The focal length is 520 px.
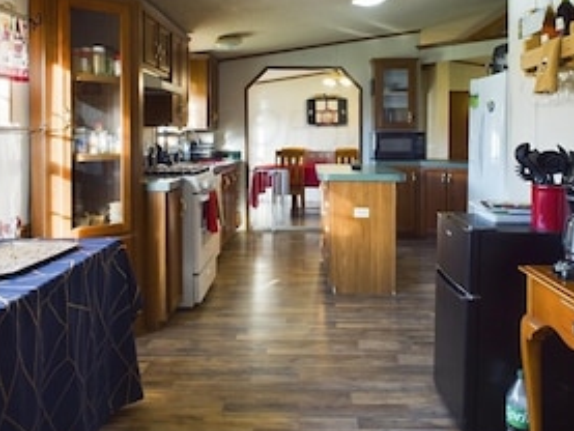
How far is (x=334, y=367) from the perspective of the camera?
291 cm

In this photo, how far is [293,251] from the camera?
5.76 meters

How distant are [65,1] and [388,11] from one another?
134 inches

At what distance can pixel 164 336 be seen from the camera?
3383 millimetres

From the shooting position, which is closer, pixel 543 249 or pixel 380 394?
pixel 543 249

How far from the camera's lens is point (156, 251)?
3.50 meters

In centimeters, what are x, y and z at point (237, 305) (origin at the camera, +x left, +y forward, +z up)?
(35, 396, -61)

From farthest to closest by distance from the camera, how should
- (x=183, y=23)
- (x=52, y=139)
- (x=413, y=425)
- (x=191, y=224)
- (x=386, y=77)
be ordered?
(x=386, y=77) → (x=183, y=23) → (x=191, y=224) → (x=52, y=139) → (x=413, y=425)

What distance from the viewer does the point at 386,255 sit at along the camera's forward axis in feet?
13.9

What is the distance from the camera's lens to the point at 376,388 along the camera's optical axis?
2676 mm

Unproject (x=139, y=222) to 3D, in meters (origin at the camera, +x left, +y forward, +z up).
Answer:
(0.93, 3.42, -0.01)

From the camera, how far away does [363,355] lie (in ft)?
10.0

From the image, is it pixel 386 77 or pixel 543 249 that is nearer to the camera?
pixel 543 249

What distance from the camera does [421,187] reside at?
21.0ft

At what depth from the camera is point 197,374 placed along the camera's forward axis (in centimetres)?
287

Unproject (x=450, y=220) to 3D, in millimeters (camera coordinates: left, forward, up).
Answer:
(-732, 2336, -3)

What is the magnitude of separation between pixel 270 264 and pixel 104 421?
116 inches

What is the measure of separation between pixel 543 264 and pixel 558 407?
1.93ft

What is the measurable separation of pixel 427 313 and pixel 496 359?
1565mm

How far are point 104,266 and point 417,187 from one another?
4887 millimetres

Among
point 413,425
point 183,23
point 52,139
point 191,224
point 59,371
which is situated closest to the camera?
point 59,371

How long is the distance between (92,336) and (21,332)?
542 millimetres

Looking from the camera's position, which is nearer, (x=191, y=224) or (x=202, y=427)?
(x=202, y=427)
